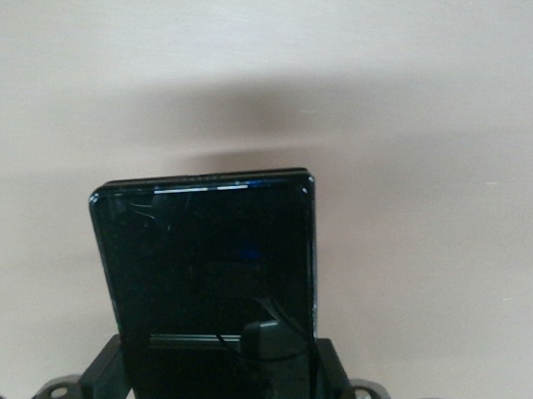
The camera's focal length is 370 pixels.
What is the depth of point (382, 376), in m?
0.277
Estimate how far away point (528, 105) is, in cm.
20.3
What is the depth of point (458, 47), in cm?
19.3
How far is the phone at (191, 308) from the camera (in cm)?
12.8
